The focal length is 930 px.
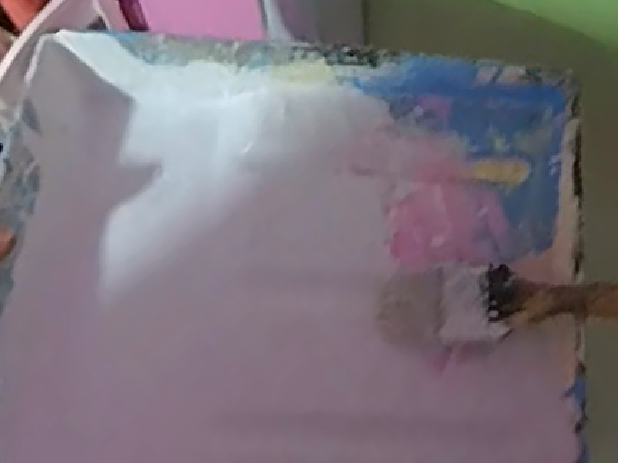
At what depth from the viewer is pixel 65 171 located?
24.90 inches

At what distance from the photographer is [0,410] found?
0.591m

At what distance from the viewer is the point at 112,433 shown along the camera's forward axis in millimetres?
575

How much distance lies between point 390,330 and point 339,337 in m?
0.031

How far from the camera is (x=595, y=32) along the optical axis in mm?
628

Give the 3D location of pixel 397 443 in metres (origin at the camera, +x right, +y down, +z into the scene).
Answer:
(0.053, 0.124, 0.554)

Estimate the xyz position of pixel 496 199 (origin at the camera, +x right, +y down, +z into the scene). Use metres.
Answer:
(0.121, -0.020, 0.590)

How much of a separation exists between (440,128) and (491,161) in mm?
40

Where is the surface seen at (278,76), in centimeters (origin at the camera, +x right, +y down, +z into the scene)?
(-2.0, -10.4, 62.5)

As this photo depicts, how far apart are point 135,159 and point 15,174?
0.271ft

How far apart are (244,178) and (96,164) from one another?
0.341ft

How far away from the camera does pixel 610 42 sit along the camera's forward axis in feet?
2.035

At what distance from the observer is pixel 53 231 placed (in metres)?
0.630

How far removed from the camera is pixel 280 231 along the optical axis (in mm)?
598

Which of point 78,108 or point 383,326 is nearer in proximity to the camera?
point 383,326

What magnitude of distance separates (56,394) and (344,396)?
0.177 meters

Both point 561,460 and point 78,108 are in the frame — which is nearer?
point 561,460

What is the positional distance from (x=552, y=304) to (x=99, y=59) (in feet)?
1.061

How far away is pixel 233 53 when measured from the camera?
597 mm

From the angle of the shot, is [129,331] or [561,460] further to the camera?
[129,331]

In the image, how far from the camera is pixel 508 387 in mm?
546
